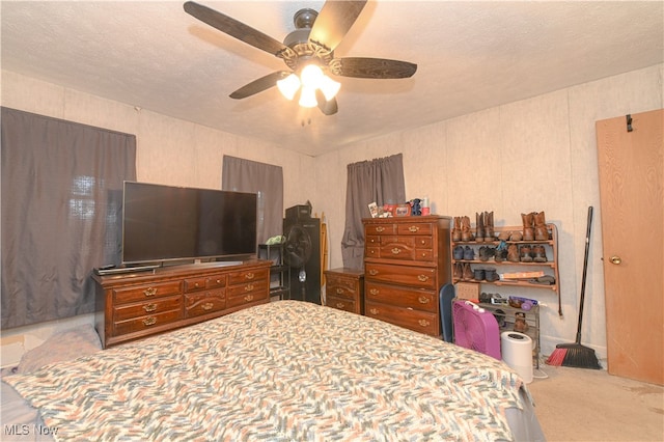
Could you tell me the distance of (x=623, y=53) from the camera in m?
2.09

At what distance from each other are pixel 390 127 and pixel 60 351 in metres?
3.89

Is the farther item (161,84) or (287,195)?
(287,195)

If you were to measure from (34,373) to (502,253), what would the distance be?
3.35 metres

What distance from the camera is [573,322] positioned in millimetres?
2568

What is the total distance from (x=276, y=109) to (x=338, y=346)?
2.54 meters

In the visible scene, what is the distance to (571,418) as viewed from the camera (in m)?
1.79

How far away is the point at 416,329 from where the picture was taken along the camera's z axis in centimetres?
289

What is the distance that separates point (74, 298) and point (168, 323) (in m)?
0.88

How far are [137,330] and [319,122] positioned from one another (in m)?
2.82

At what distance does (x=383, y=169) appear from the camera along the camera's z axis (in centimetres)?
381

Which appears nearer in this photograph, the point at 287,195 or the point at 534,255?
the point at 534,255

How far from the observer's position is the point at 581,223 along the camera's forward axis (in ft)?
8.41

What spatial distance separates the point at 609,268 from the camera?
7.71ft

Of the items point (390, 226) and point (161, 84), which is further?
point (390, 226)

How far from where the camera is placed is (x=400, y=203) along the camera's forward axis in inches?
141

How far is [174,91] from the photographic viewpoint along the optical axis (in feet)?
8.43

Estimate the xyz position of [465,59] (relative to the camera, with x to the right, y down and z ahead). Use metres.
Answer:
(1.04, -1.26, 2.12)

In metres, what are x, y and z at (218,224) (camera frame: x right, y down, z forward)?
(-1.31, 0.04, 3.11)

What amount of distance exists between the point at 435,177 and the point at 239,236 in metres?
2.54

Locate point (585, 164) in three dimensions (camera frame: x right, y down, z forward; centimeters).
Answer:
(239, -53, 255)
